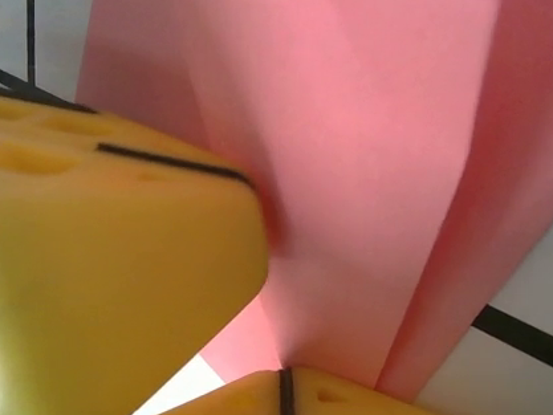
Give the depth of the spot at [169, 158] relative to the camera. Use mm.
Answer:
75 millimetres.
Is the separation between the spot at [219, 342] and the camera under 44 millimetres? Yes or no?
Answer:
No.
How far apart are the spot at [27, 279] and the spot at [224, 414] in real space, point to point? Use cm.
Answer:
3.6 centimetres.
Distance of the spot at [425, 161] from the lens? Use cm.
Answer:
6.9 centimetres.
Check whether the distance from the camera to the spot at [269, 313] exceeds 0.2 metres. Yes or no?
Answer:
No.
